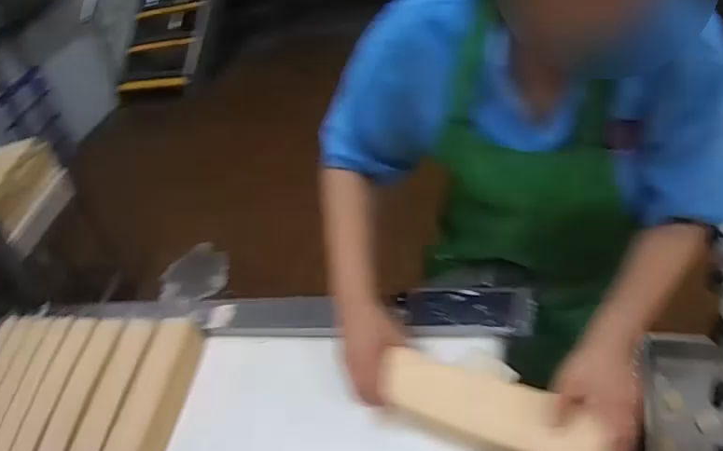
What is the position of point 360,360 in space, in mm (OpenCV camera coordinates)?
(-5, 173, 731)

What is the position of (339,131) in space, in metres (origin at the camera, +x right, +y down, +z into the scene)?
(-0.033, -0.129, 0.785)

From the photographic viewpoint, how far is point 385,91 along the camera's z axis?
71.5 centimetres

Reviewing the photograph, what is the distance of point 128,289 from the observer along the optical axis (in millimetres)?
2648

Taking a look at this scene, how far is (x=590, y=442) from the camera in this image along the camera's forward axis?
554 mm

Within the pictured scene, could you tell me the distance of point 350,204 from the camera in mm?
820

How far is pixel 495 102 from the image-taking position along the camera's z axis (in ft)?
2.048

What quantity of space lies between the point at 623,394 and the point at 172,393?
0.686 meters

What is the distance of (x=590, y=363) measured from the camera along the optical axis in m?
0.581

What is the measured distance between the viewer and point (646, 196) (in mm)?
633

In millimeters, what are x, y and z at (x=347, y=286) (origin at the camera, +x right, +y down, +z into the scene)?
(-19, 81, 772)

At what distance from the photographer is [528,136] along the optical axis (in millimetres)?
623

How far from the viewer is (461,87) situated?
64.2 cm
